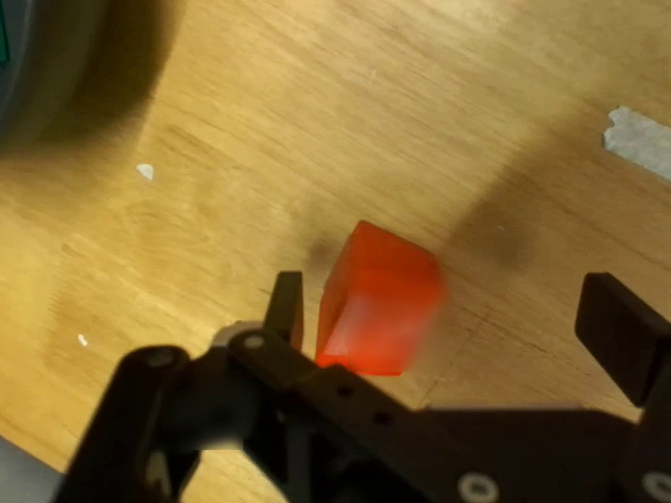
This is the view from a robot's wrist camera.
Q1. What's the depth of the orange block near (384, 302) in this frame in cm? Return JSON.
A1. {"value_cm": 15.7}

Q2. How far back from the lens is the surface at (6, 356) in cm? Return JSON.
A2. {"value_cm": 26.4}

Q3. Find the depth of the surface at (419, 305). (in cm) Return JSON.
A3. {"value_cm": 16.1}

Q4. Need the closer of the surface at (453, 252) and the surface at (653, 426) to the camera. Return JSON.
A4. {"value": "surface at (653, 426)"}

